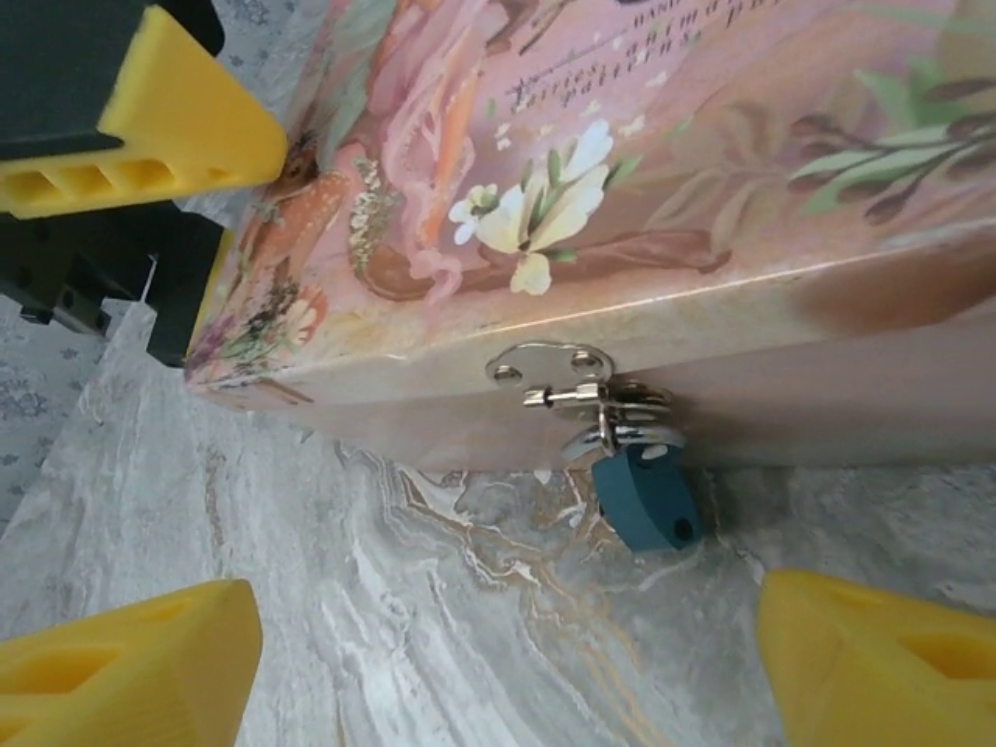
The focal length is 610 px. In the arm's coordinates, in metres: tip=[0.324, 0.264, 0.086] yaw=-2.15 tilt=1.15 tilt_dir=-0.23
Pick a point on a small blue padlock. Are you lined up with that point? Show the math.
Small blue padlock: at (649, 498)
Spot straight below the gripper: (689, 655)
Error right in the image ~ 0.012 m, ignoring height (the point only appears left of the landing spot because of the viewpoint)
Error up in the image ~ 0.024 m
Image right, in the arm's axes = (cos(yaw), sin(yaw)) = (cos(-2.15), sin(-2.15)) = (-0.547, -0.837)
Image up, in the arm's axes = (-sin(yaw), cos(yaw)) = (0.837, -0.547)
Move = error right * image right + error up * image up = 0.012 * (-0.547, -0.837) + 0.024 * (0.837, -0.547) = (0.014, -0.023) m
Goal = tip + move = (0.324, 0.264) + (0.014, -0.023) = (0.338, 0.241) m
Length of the move = sqrt(0.014**2 + (-0.023)**2) = 0.027 m
Lined up (within 0.02 m)? 0.027 >= 0.02, so no
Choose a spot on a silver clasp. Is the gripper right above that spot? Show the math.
Silver clasp: at (579, 391)
Spot straight below the gripper: (689, 655)
Error right in the image ~ 0.017 m, ignoring height (the point only appears left of the landing spot because of the viewpoint)
Error up in the image ~ 0.031 m
Image right, in the arm's axes = (cos(yaw), sin(yaw)) = (cos(-2.15), sin(-2.15)) = (-0.547, -0.837)
Image up, in the arm's axes = (-sin(yaw), cos(yaw)) = (0.837, -0.547)
Move = error right * image right + error up * image up = 0.017 * (-0.547, -0.837) + 0.031 * (0.837, -0.547) = (0.017, -0.031) m
Goal = tip + move = (0.324, 0.264) + (0.017, -0.031) = (0.341, 0.233) m
Length of the move = sqrt(0.017**2 + (-0.031)**2) = 0.035 m
Lined up (within 0.02 m)? 0.035 >= 0.02, so no
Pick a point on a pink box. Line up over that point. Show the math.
Pink box: at (654, 173)
Spot straight below the gripper: (689, 655)
Error right in the image ~ 0.043 m, ignoring height (the point only appears left of the landing spot because of the viewpoint)
Error up in the image ~ 0.048 m
Image right, in the arm's axes = (cos(yaw), sin(yaw)) = (cos(-2.15), sin(-2.15)) = (-0.547, -0.837)
Image up, in the arm's axes = (-sin(yaw), cos(yaw)) = (0.837, -0.547)
Move = error right * image right + error up * image up = 0.043 * (-0.547, -0.837) + 0.048 * (0.837, -0.547) = (0.017, -0.062) m
Goal = tip + move = (0.324, 0.264) + (0.017, -0.062) = (0.341, 0.202) m
Length of the move = sqrt(0.017**2 + (-0.062)**2) = 0.064 m
Lined up already (within 0.02 m)? 0.064 >= 0.02, so no
